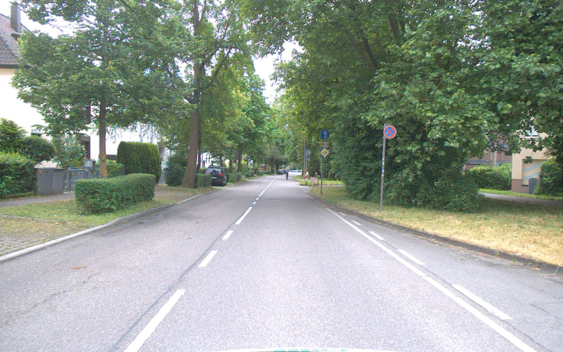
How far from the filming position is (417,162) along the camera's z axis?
16.4 m

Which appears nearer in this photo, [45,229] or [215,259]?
[215,259]

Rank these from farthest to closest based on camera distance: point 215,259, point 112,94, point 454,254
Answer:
point 112,94 → point 454,254 → point 215,259

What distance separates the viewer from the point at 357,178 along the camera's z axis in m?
21.2

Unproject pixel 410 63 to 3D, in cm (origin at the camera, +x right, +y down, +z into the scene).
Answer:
(485, -407, 1844)

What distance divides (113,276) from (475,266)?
5.85 meters

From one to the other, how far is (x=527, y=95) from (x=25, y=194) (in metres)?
19.4

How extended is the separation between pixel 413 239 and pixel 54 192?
16.6 metres

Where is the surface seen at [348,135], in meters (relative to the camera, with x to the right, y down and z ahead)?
(2.92, -1.67, 22.31)

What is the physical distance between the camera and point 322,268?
7.57 meters

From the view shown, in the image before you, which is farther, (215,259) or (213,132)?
(213,132)

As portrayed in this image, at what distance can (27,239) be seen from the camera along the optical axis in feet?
33.1

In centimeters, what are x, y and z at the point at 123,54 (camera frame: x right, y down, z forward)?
(-537, -375, 1567)

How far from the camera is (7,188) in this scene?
1781 cm

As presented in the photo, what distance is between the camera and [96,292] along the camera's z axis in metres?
6.01

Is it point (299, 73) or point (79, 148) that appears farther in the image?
point (79, 148)

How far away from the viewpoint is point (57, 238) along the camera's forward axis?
10.4 m

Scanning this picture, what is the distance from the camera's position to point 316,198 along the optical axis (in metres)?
27.2

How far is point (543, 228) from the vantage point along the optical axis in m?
12.0

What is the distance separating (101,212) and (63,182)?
9012 millimetres

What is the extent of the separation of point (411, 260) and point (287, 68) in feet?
66.7

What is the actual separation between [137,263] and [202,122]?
78.0 feet

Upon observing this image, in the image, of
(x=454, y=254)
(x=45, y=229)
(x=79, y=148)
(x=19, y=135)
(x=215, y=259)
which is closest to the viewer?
(x=215, y=259)
